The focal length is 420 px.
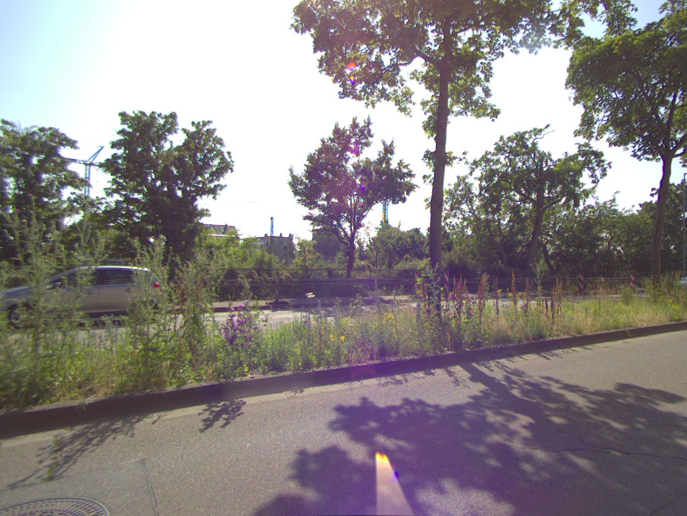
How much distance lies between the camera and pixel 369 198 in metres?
20.9

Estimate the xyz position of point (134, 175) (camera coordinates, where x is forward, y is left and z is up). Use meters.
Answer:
(17.40, 8.31, 3.16)

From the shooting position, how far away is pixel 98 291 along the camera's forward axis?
11.0m

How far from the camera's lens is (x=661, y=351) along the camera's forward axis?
654 cm

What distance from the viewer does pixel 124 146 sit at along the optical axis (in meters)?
19.0

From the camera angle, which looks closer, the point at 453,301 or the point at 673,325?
the point at 453,301

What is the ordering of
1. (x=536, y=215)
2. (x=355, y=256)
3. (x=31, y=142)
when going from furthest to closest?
(x=536, y=215)
(x=355, y=256)
(x=31, y=142)

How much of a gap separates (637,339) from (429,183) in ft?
16.1

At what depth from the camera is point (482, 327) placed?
698 cm

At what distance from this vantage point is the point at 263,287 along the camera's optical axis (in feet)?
59.1

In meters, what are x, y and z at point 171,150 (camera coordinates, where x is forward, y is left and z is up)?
(18.19, 7.18, 4.31)

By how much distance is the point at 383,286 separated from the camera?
69.6ft

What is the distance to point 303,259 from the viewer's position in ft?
70.6

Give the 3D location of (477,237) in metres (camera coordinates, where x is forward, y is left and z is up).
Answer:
(28.27, -9.12, 1.34)

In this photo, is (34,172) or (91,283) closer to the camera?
(91,283)

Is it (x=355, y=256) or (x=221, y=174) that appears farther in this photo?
(x=355, y=256)

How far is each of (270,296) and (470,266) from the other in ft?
43.9

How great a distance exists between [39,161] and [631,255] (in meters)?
42.3

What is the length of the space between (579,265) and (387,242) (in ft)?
54.0

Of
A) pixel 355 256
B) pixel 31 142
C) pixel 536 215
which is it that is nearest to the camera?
pixel 31 142

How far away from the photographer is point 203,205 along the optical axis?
23.8 metres

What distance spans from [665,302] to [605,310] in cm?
248

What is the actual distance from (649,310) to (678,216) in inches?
1579
